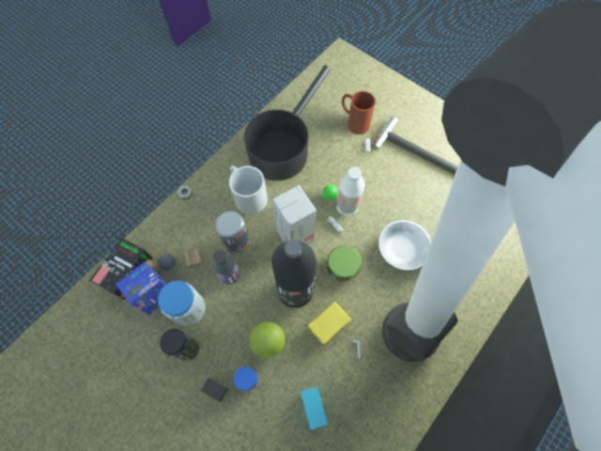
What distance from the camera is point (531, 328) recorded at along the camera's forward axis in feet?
2.568

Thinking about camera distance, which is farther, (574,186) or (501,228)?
(501,228)

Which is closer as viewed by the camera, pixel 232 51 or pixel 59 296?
pixel 59 296

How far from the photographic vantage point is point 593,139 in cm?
30.3

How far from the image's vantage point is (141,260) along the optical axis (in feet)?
3.374

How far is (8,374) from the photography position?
0.970 metres

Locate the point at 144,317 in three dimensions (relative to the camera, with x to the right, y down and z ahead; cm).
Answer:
(-37.6, 22.0, 102.0)

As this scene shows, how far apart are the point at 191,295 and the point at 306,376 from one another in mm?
319

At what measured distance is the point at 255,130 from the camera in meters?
1.174

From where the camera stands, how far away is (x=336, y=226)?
1.095m

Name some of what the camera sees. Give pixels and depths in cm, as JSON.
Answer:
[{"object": "mug", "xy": [248, 185], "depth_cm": 114.8}, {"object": "bottle", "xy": [294, 272], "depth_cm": 79.5}, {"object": "box", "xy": [295, 216], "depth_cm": 91.0}]

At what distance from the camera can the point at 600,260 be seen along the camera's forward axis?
12.03 inches

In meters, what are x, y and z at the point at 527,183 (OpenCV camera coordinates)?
(0.173, -0.032, 0.324)

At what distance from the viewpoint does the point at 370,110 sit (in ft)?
3.699

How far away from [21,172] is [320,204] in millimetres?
1894

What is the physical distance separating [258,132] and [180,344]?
2.018ft

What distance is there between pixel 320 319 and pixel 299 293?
12.6cm

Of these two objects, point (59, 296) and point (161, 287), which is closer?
point (161, 287)
